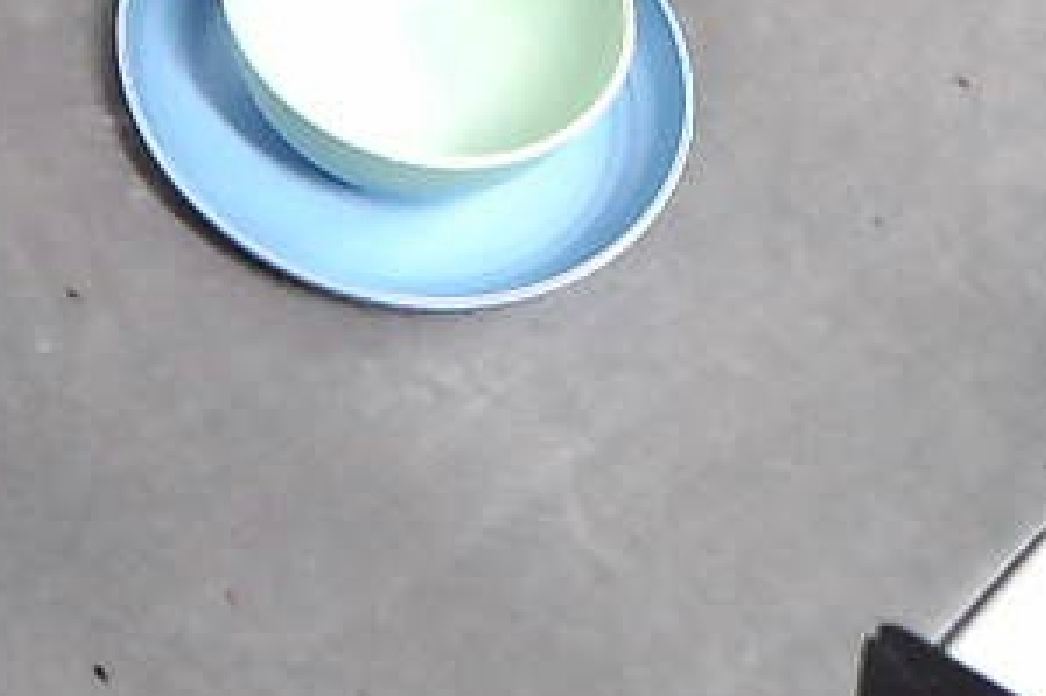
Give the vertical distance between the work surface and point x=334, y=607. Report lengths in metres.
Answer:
~0.000m
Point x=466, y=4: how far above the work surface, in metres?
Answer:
~0.016m
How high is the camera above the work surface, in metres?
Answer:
~0.445m
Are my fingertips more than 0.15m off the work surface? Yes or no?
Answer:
yes
